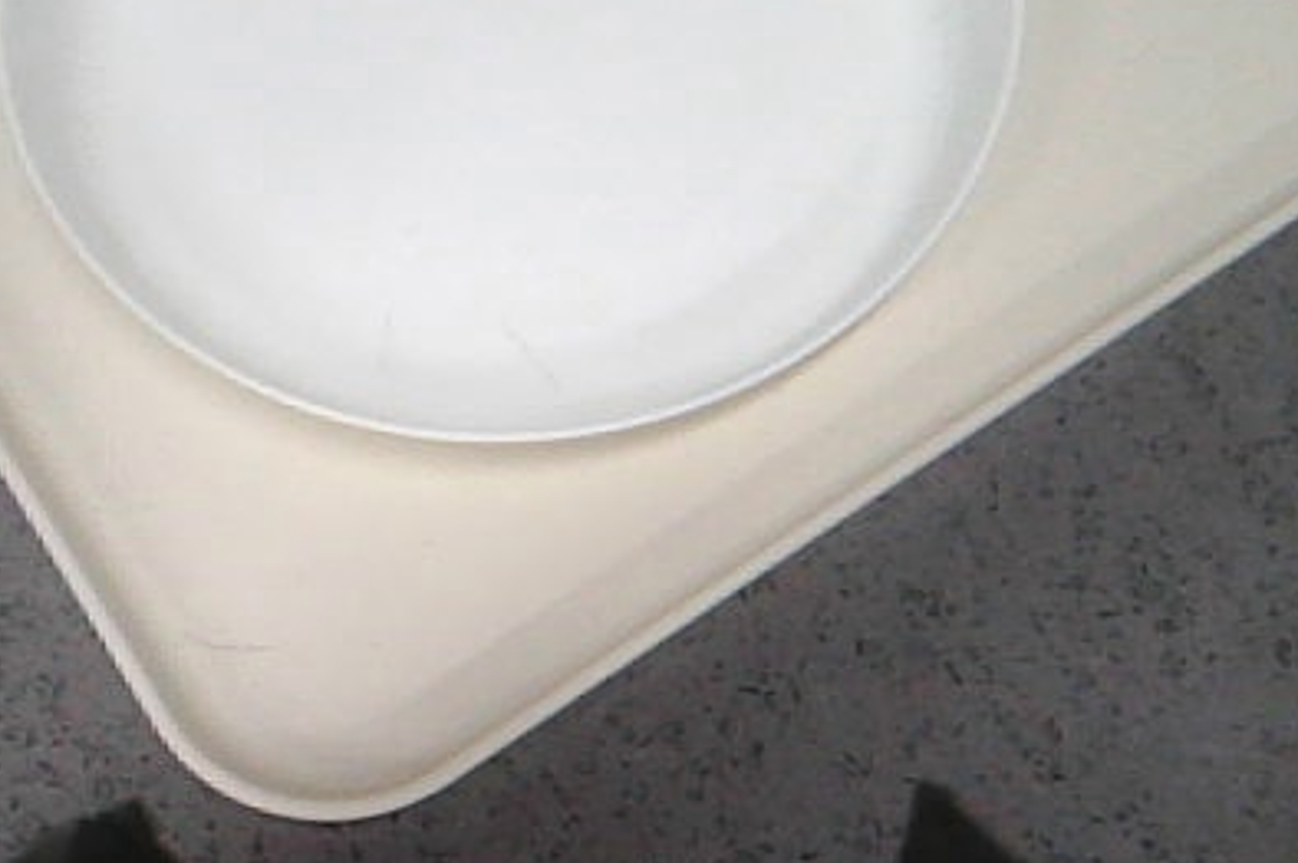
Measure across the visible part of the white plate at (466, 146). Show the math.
Actual size ~ 17.4 cm
Edges: (21, 146), (986, 146)
Apparent size = 986 - 21 = 965 px
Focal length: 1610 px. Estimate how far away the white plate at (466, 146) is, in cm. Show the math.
Distance = focal length * actual size / apparent size = 1610 * 17.4 / 965 = 29.0 cm
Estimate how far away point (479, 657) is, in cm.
27.5
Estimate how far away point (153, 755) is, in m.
0.27
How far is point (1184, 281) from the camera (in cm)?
29.2
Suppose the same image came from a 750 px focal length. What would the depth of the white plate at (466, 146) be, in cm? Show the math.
Distance = focal length * actual size / apparent size = 750 * 17.4 / 965 = 13.5 cm
